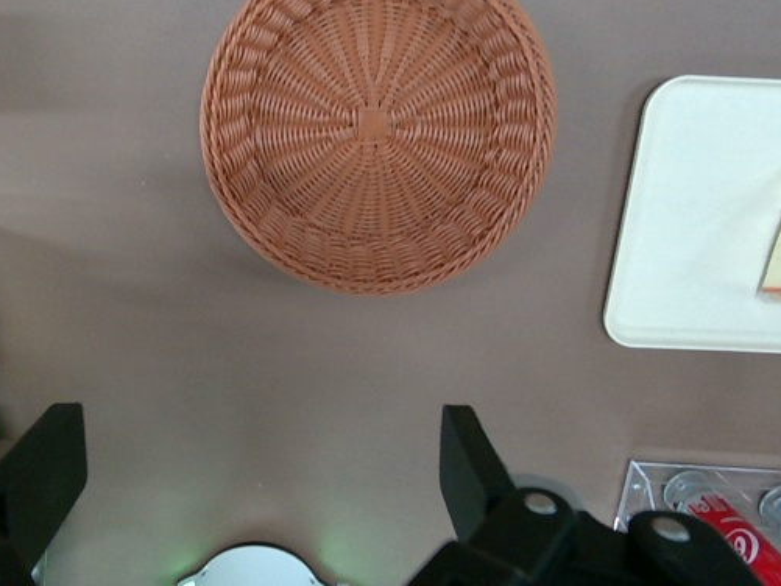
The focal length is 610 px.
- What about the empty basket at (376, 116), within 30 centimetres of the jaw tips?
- nope
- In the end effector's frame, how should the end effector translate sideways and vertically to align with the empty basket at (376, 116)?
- 7.1 centimetres to the right; 8.1 centimetres up
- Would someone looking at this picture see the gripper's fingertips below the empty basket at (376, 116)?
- yep
